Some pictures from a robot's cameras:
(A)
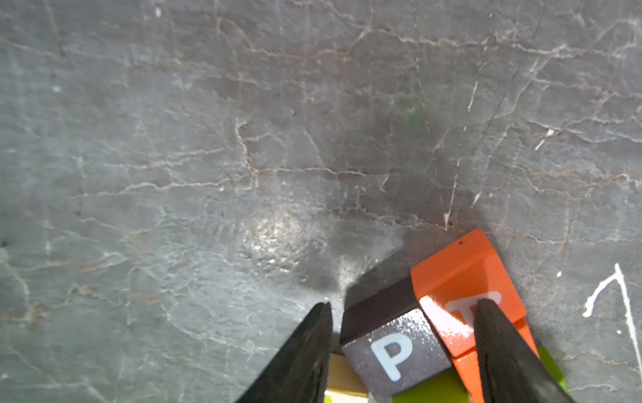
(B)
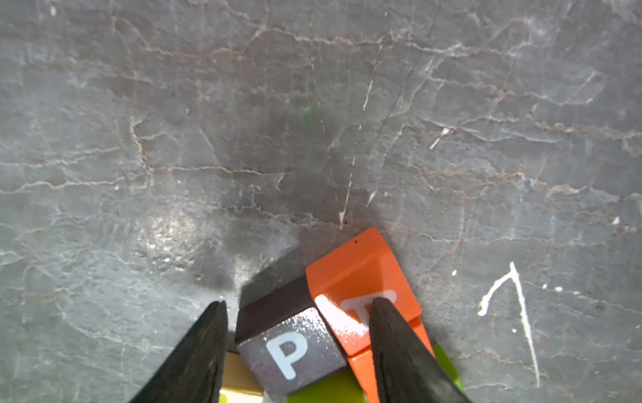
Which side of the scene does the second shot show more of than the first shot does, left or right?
right

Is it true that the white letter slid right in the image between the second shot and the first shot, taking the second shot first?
yes

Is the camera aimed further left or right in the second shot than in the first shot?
right

